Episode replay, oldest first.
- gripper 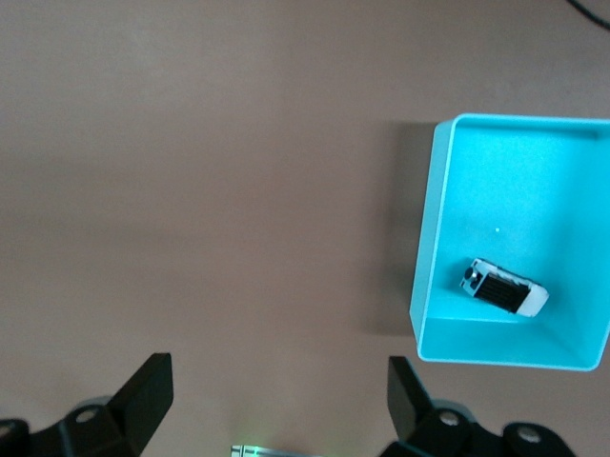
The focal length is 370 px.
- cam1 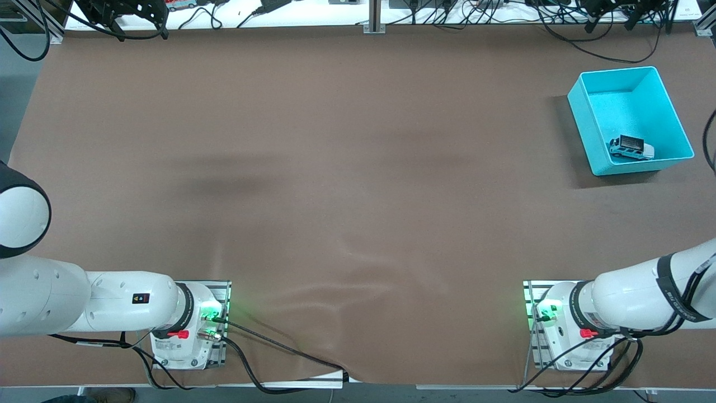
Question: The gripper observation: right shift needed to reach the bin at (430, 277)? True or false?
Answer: True.

